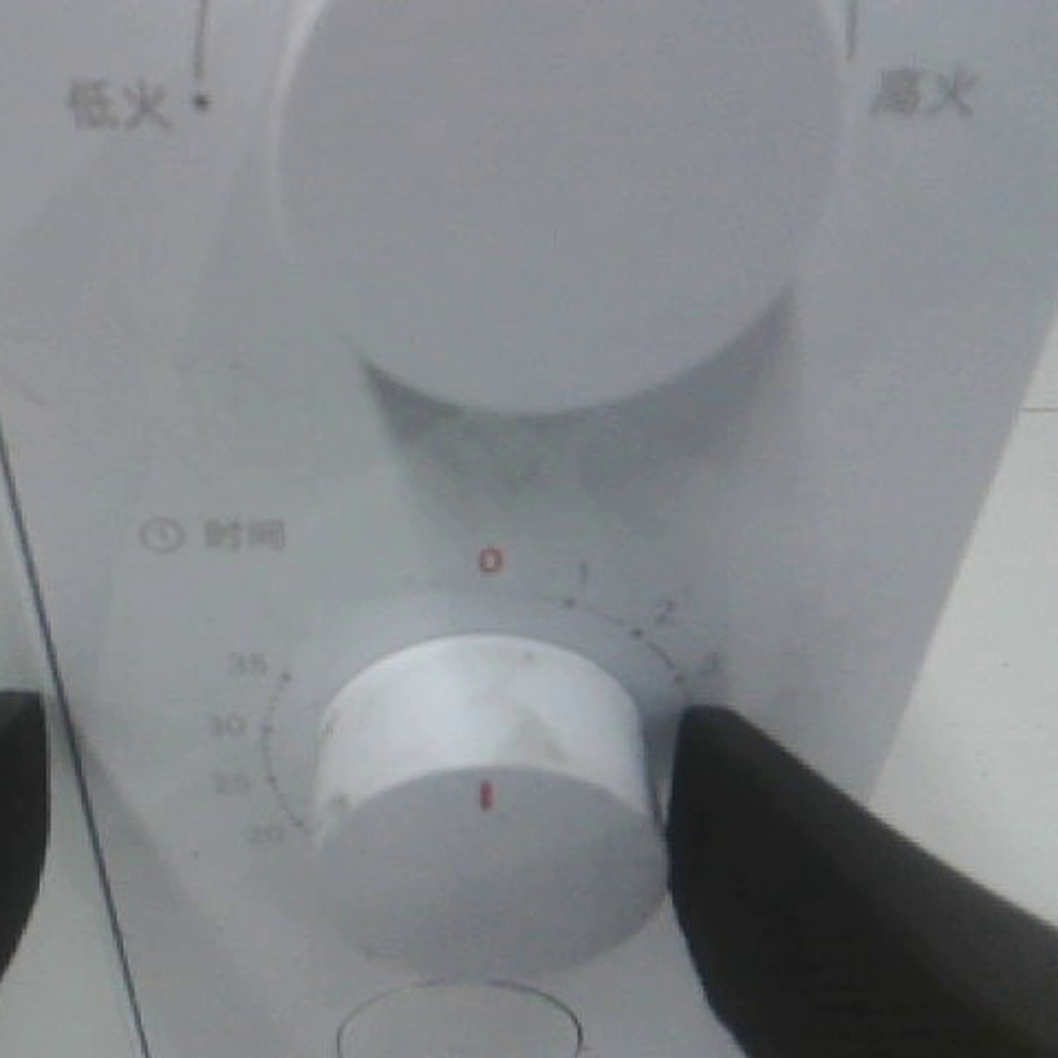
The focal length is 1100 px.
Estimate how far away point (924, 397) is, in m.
0.099
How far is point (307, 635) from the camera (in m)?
0.115
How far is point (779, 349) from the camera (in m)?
0.096
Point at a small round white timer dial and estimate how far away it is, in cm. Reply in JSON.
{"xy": [490, 847], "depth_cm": 10.9}
